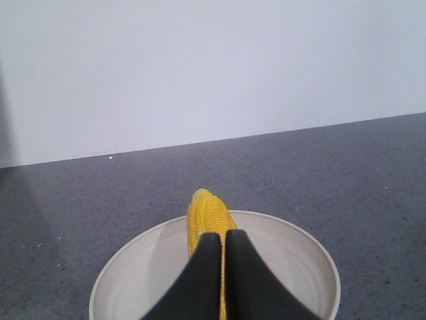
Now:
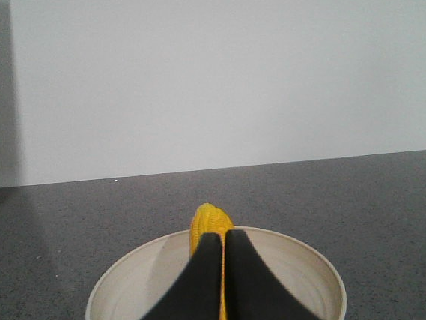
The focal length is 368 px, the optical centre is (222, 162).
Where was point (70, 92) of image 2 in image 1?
[56, 69]
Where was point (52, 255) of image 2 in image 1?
[52, 242]
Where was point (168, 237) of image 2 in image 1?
[166, 224]
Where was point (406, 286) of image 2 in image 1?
[397, 266]
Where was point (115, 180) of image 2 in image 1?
[110, 157]
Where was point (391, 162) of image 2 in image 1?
[386, 130]
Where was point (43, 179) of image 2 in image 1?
[36, 158]
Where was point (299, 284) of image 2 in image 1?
[294, 268]
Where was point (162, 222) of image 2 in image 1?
[159, 203]
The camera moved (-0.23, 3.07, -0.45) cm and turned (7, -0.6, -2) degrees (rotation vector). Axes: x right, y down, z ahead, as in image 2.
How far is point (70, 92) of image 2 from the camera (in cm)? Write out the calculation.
In image 1: (56, 69)
Lens distortion: small
Corrected for the turn = (56, 69) rotated by (-7, 0.6, 2) degrees = (67, 110)
Parallax in y = 110 - 92 = 18 px
Pixels from centre = 110 - 162 = -52 px
Depth = (focal length · move down - pixels from centre · move ahead) / parallax = (368 · 3.07 - (-52) · (-0.45)) / 18 = (1129.76 - 23.4) / 18 = 1106.36 / 18 = 61.5 cm
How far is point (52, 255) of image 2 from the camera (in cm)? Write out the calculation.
In image 1: (52, 242)
Lens distortion: small
Corrected for the turn = (52, 242) rotated by (-7, 0.6, 2) degrees = (47, 284)
Parallax in y = 284 - 255 = 29 px
Pixels from centre = 284 - 162 = 122 px
Depth = (focal length · move down - pixels from centre · move ahead) / parallax = (368 · 3.07 - 122 · (-0.45)) / 29 = (1129.76 - (-54.9)) / 29 = 1184.66 / 29 = 40.9 cm
